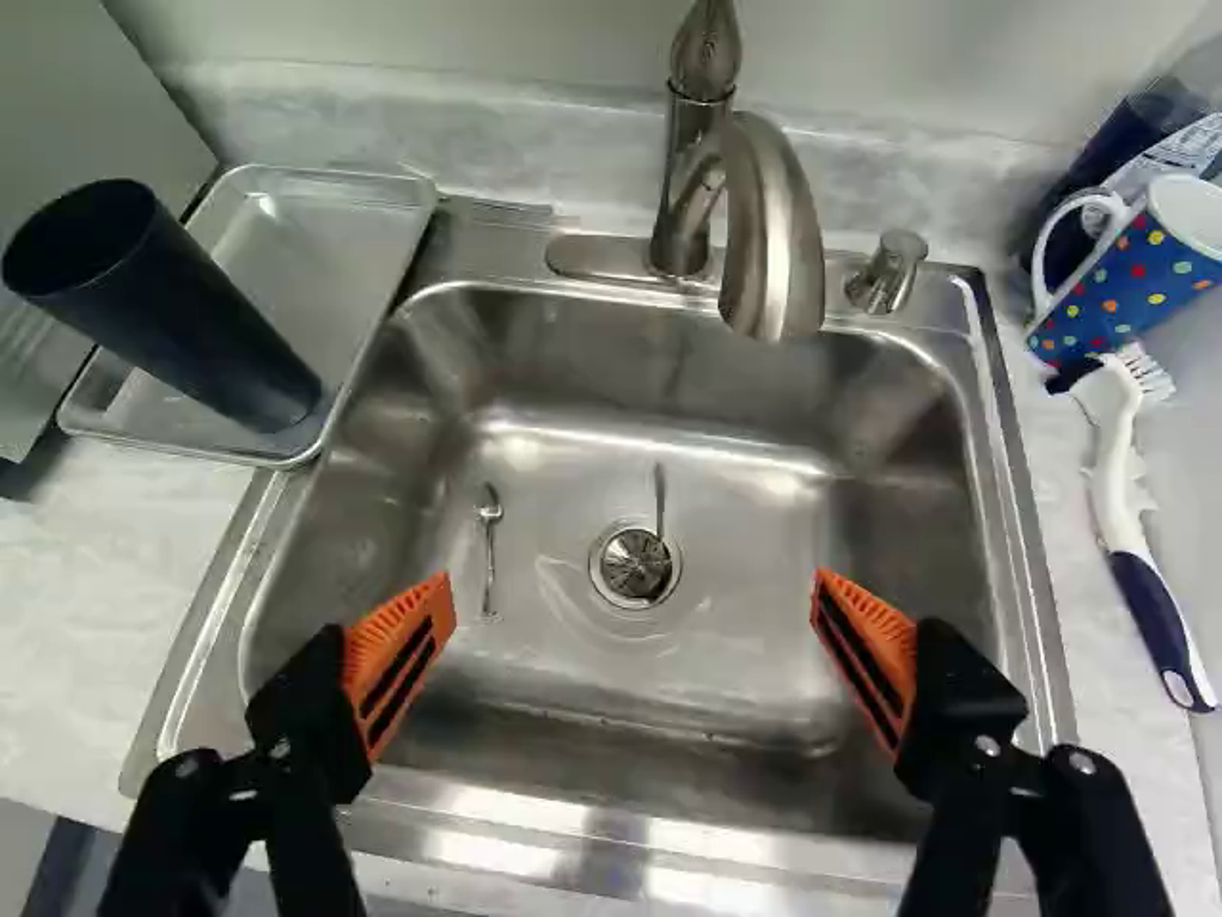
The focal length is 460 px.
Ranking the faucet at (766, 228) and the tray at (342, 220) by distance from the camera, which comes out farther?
tray

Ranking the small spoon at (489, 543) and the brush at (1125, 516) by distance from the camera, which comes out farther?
small spoon

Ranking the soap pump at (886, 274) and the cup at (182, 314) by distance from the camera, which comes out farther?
soap pump

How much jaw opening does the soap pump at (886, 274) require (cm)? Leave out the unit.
4.5

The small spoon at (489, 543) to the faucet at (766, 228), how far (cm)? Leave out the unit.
46.8

